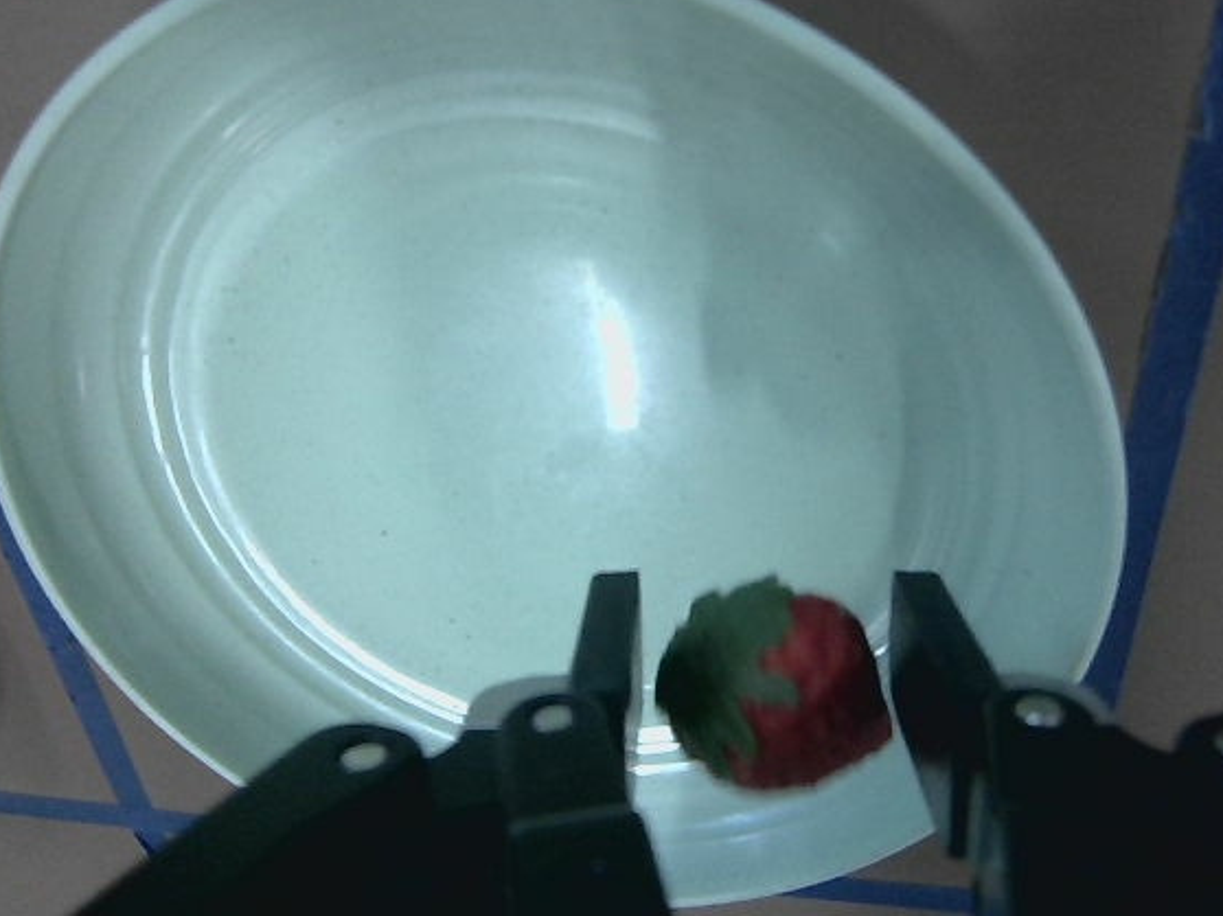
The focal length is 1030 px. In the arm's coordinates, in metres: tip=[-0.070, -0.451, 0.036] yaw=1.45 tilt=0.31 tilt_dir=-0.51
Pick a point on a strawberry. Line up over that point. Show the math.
Strawberry: at (768, 673)
Spot straight below the gripper: (769, 634)
Offset right in the image ≈ 0.001 m
Offset up in the image ≈ 0.009 m (measured parallel to the ground, though from here the point appears below the landing spot)
Image right, in the arm's axes = (cos(yaw), sin(yaw)) = (cos(1.45), sin(1.45)) = (0.121, 0.993)
Image up, in the arm's axes = (-sin(yaw), cos(yaw)) = (-0.993, 0.121)
Move = offset right × image right + offset up × image up = 0.001 × (0.121, 0.993) + 0.009 × (-0.993, 0.121) = (-0.009, 0.002) m
Target = tip + move = (-0.070, -0.451) + (-0.009, 0.002) = (-0.079, -0.449) m
Length of the move = √((-0.009)² + 0.002²) = 0.009 m
Lined up to begin with (within 0.02 m)? 0.009 < 0.02, so yes
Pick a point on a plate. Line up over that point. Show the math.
Plate: at (441, 275)
Spot straight below the gripper: (769, 634)
Offset right in the image ≈ -0.060 m
Offset up in the image ≈ 0.043 m
Image right, in the arm's axes = (cos(yaw), sin(yaw)) = (cos(1.45), sin(1.45)) = (0.121, 0.993)
Image up, in the arm's axes = (-sin(yaw), cos(yaw)) = (-0.993, 0.121)
Move = offset right × image right + offset up × image up = -0.060 × (0.121, 0.993) + 0.043 × (-0.993, 0.121) = (-0.050, -0.054) m
Target = tip + move = (-0.070, -0.451) + (-0.050, -0.054) = (-0.120, -0.505) m
Length of the move = √((-0.050)² + (-0.054)²) = 0.074 m
Lined up to begin with (within 0.02 m)? 0.074 ≥ 0.02, so no
